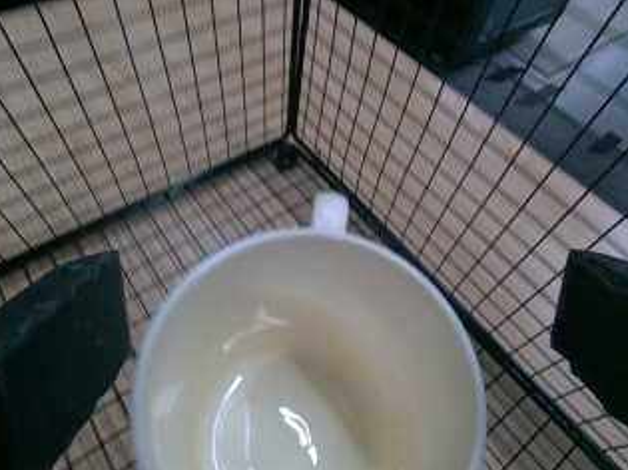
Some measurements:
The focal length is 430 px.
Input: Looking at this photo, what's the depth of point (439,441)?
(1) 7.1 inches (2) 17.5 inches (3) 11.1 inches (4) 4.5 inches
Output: 4
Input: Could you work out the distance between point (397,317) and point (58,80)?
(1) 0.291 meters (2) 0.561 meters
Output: 1
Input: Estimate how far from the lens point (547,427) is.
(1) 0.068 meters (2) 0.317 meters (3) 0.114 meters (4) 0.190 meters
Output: 4
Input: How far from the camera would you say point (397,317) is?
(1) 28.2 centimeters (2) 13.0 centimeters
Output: 2
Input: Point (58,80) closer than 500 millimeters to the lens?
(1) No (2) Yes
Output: 2
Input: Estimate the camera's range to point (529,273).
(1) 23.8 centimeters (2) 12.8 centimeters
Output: 1
